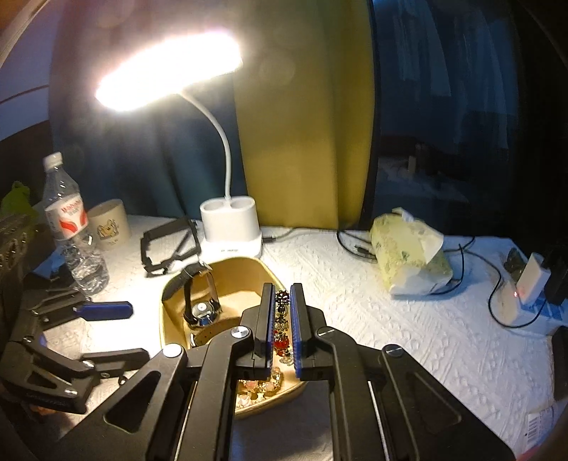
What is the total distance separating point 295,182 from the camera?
0.350 metres

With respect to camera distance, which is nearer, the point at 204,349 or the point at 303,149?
the point at 204,349

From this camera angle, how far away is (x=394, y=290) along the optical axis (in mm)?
230

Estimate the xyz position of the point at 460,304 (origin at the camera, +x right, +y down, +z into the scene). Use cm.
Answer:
(23.5, 9.3, 20.5)

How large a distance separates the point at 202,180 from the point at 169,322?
294mm

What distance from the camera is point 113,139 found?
0.372 m

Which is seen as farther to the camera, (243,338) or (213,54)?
(213,54)

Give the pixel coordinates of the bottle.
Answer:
[67,220]

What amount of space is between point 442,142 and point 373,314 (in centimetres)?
34.8

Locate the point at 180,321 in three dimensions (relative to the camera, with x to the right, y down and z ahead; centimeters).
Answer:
(-11.2, 9.6, 20.8)

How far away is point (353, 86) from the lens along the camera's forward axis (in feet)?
0.761

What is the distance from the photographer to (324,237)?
37.3cm

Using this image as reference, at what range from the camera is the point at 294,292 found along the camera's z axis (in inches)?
4.34

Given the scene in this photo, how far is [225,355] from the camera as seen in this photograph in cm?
6.7

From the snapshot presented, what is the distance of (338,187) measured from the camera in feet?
1.136

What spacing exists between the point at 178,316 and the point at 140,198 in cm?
39.9

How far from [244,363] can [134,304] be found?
264mm

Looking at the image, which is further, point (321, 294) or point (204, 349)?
point (321, 294)
